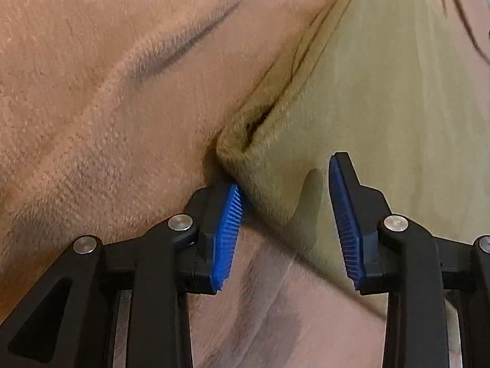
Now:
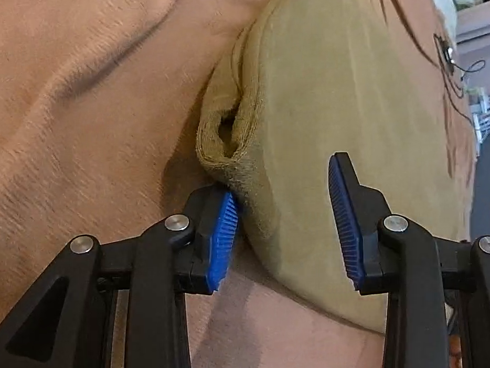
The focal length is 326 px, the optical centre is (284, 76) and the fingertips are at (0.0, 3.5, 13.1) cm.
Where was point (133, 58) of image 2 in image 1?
[211, 38]
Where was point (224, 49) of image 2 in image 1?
[298, 34]
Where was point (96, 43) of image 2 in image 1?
[173, 20]
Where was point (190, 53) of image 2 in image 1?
[269, 35]
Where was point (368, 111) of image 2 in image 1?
[432, 107]
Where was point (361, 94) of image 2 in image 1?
[426, 89]
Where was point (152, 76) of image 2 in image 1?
[231, 58]
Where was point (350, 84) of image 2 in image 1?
[418, 78]
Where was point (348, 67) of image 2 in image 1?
[416, 61]
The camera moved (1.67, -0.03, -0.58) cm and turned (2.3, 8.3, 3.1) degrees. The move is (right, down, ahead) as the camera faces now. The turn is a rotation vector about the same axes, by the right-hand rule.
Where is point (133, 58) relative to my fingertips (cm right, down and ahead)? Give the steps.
In image 1: (211, 38)
Lens distortion: too large to triangulate
Depth ≈ 13.0 cm
Right of the camera ≈ -6.5 cm
Down from the camera ≈ -0.8 cm
Offset = (right, down, depth) - fingertips = (-6.5, -0.8, 13.0) - (0.0, 3.5, 13.1) = (-6.5, -4.3, -0.1) cm
Between the fingers? no
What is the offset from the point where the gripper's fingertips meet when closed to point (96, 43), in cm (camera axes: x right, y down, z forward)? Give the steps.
In image 1: (173, 20)
Lens distortion: too large to triangulate
Depth ≈ 11.5 cm
Right of the camera ≈ -7.6 cm
Down from the camera ≈ -1.3 cm
Offset = (right, down, depth) - fingertips = (-7.6, -1.3, 11.5) - (0.0, 3.5, 13.1) = (-7.6, -4.8, -1.6) cm
Between the fingers? no
